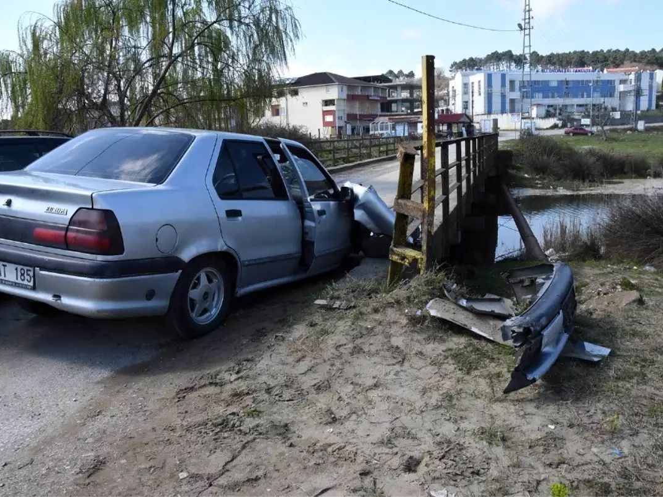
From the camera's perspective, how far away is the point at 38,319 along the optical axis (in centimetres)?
528

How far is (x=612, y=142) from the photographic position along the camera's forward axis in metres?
52.3

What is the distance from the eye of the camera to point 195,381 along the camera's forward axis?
410 cm

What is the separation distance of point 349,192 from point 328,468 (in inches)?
163

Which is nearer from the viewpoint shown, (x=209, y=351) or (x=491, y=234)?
(x=209, y=351)

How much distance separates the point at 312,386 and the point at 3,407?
1.79m

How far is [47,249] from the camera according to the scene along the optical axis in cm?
424

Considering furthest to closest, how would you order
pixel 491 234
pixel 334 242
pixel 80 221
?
pixel 491 234 → pixel 334 242 → pixel 80 221

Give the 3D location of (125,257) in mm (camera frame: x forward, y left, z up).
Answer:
(4169, 1315, -60)

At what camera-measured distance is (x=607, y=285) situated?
6579mm

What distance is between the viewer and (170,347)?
4710mm

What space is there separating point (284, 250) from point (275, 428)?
97.5 inches

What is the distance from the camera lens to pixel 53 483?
9.76 ft

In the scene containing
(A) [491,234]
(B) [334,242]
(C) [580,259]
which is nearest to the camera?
(B) [334,242]

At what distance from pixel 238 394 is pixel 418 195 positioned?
9.06m

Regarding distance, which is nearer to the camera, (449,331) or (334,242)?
(449,331)

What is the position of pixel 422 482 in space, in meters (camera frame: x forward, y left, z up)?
(2.92, -0.41, -1.06)

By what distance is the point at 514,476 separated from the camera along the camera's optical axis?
2.95 metres

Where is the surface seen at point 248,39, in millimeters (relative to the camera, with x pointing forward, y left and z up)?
(14288, 1833, 4596)

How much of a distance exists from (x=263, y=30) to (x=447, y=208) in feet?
25.9

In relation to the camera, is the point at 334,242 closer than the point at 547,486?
No

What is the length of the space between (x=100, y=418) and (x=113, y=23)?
11385 mm

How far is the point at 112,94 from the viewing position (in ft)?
44.4
